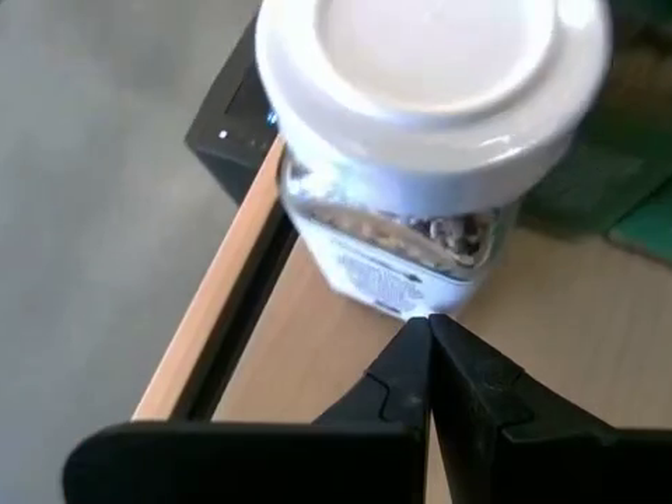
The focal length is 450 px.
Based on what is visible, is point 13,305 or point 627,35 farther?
point 13,305

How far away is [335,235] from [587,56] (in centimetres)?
5.9

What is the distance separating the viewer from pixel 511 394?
0.064 m

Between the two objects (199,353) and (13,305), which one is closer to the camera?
(199,353)

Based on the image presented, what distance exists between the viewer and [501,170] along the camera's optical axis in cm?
6.5

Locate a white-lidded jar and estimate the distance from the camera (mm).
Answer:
(429, 84), 64 mm

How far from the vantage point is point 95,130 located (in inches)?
49.27

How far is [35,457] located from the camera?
3.278ft

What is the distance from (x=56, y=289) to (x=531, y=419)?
4.129 ft

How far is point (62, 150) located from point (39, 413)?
653 mm

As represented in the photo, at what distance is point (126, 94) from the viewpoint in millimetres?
1278

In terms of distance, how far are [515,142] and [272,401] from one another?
0.381 ft

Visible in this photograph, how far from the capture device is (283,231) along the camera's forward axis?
0.589ft

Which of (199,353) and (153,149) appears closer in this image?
(199,353)

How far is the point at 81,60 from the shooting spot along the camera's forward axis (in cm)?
133.8

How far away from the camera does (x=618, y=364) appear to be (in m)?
0.136

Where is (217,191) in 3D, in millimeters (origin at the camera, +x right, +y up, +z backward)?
(-284, 148, -1140)

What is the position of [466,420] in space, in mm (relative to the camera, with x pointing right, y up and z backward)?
(21, -27, -70)
